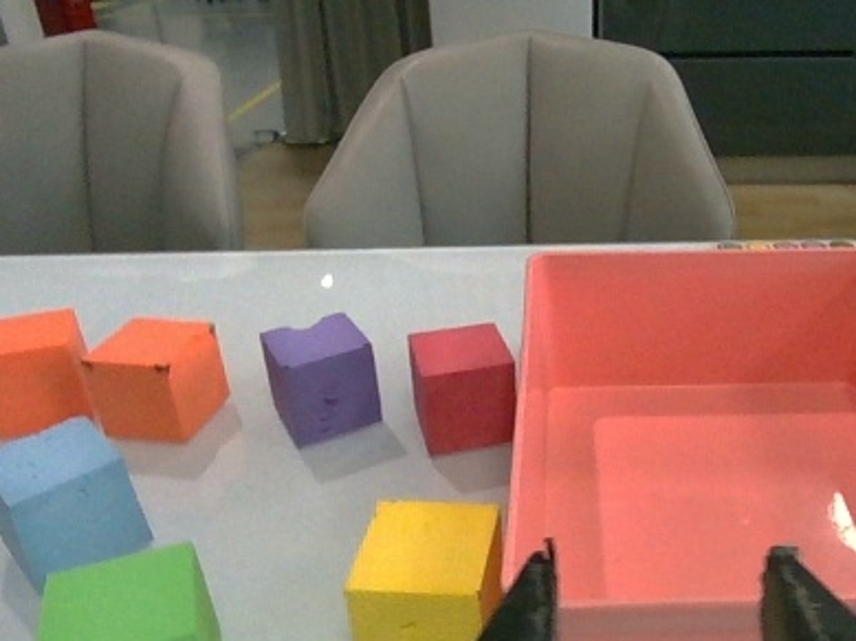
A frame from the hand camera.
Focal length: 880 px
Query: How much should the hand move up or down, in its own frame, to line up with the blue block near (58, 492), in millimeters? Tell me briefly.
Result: The gripper should go 205 mm down.
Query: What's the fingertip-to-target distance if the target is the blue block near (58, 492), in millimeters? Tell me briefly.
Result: I estimate 431 mm.
